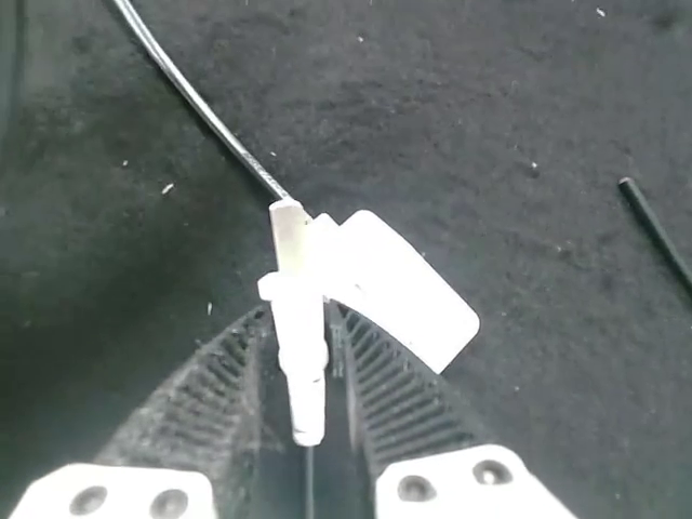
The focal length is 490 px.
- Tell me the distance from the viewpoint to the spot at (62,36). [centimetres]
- about 15.8 centimetres
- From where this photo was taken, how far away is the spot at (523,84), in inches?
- about 7.4 inches
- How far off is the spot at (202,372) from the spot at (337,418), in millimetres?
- about 53 millimetres
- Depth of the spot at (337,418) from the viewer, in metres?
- about 0.138 metres
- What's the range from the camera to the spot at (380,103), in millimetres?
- about 174 millimetres
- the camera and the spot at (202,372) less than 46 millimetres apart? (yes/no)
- no
